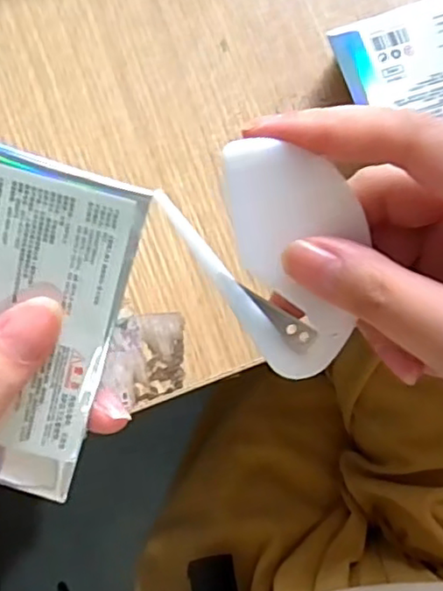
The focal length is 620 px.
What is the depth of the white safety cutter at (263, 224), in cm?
17.7
